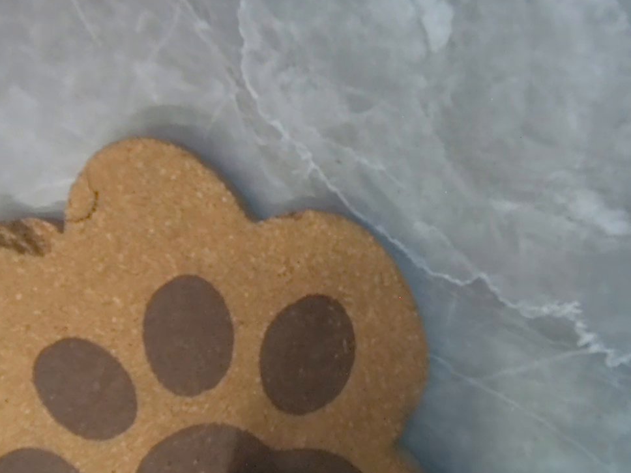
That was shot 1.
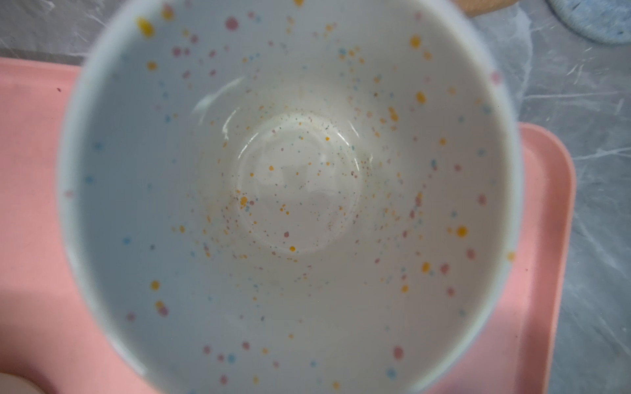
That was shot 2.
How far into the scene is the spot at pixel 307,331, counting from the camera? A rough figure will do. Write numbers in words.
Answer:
Eight centimetres
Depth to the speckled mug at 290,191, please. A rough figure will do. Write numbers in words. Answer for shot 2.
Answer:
Thirteen centimetres
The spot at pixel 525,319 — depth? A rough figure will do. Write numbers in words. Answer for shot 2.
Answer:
Fifteen centimetres
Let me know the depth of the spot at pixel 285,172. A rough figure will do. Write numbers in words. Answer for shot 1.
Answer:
Ten centimetres
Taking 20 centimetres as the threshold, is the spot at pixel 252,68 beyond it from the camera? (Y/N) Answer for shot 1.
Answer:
N
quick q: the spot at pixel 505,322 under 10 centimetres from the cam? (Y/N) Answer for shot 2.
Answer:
N
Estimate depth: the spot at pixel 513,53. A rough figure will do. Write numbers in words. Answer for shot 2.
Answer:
Fourteen centimetres
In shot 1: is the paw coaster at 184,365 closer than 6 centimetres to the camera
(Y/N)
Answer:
N
